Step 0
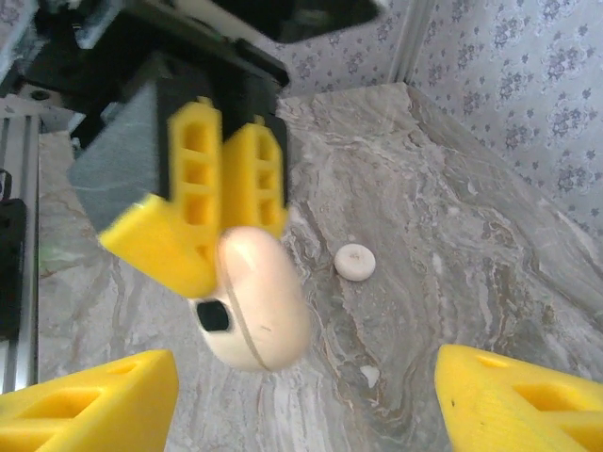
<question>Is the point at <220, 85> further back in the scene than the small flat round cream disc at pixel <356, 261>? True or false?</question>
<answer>False</answer>
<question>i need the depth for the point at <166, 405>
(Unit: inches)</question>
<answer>3.4</answer>
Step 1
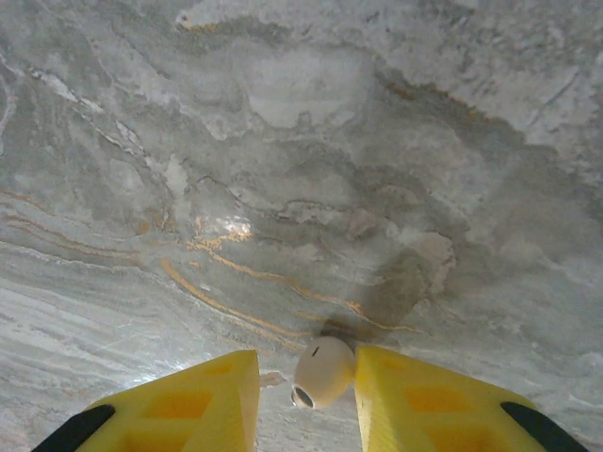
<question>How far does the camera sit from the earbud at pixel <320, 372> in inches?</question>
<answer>3.6</answer>
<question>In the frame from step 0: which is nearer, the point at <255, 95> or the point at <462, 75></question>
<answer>point at <255, 95></answer>
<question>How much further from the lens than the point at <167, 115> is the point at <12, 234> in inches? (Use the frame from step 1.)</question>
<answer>1.1</answer>
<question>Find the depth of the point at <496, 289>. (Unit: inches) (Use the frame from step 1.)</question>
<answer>3.3</answer>
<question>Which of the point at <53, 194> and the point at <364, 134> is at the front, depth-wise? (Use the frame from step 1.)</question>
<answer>point at <364, 134></answer>
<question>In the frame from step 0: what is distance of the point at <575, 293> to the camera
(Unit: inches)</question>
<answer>18.2</answer>
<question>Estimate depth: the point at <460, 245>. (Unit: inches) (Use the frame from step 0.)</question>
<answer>19.6</answer>
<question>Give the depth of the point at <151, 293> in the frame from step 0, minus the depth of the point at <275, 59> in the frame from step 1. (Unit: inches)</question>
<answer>13.2</answer>
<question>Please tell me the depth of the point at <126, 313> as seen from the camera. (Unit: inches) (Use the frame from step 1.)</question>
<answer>4.5</answer>
